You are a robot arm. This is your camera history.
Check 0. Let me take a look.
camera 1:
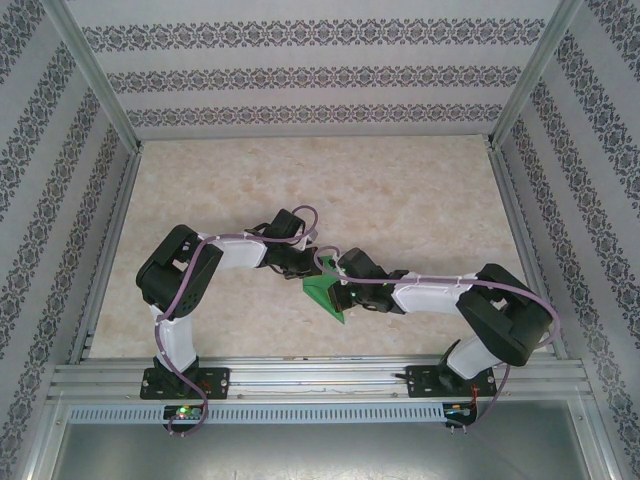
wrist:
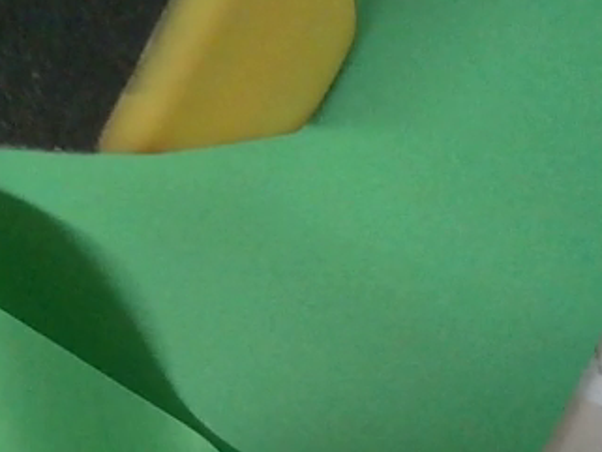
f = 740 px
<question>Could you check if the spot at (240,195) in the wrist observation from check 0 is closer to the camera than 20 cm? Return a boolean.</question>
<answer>true</answer>
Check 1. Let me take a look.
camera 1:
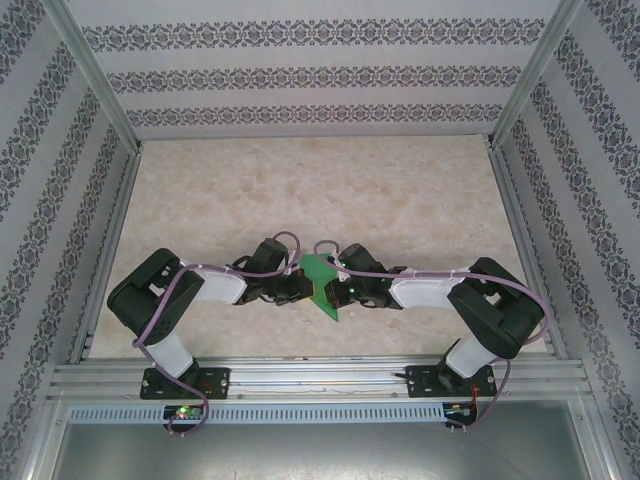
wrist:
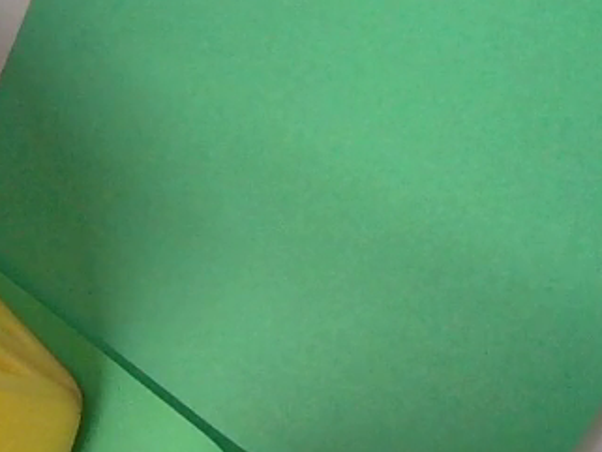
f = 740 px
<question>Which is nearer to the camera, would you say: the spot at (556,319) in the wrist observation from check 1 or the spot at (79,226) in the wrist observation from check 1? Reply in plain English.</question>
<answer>The spot at (556,319) in the wrist observation from check 1, I think.</answer>
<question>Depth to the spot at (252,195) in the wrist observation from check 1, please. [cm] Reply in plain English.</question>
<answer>Approximately 9.8 cm.</answer>
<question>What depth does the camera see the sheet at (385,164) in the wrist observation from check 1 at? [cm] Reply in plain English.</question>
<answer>I'd estimate 9.2 cm.</answer>
